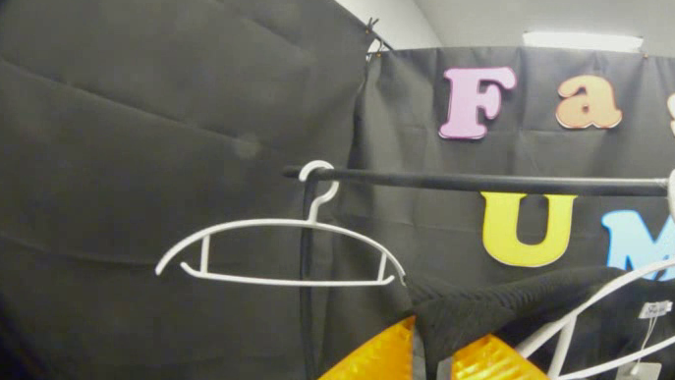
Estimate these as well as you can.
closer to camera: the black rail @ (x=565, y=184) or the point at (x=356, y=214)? black rail @ (x=565, y=184)
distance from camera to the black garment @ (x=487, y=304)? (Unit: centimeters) 11.5
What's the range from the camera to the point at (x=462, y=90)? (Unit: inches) 42.1
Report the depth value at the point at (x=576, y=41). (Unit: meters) 1.915
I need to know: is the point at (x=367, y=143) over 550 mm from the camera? Yep
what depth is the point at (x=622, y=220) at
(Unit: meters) 0.654
